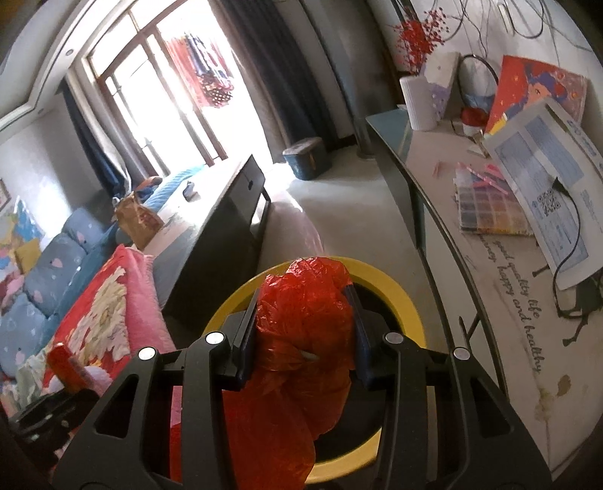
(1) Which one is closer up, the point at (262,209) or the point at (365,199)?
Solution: The point at (365,199).
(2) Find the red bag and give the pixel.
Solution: (305,332)
